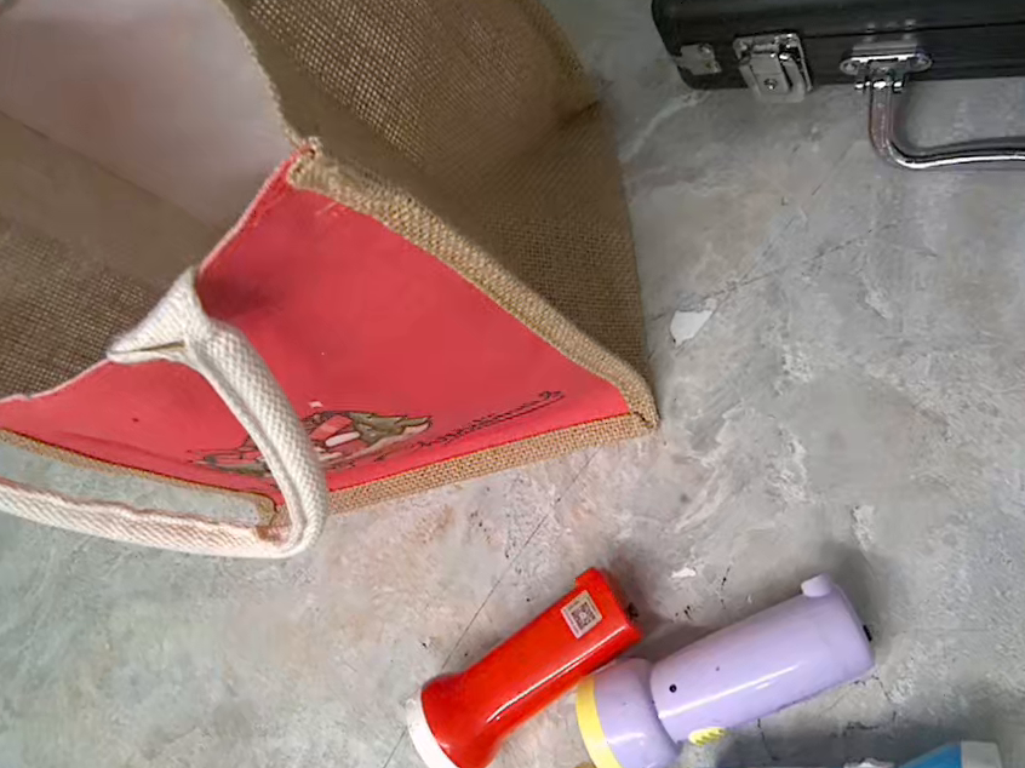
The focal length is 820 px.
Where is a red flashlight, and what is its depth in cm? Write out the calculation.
Pixel: (476, 701)
Edges: (420, 755), (616, 591)
Size in the image = √((616 - 420)² + (755 - 591)²) = 256 px
Real size ≈ 11.6 cm
Distance from the camera = focal length · real size / size in the image = 820 · 11.6 / 256 = 37.2 cm
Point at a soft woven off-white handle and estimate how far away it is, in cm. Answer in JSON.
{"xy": [177, 333], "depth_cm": 22.5}
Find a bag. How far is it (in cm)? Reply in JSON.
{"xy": [395, 313], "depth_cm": 27.3}
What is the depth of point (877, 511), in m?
0.353
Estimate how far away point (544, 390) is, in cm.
36.7
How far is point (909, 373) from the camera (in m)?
0.354
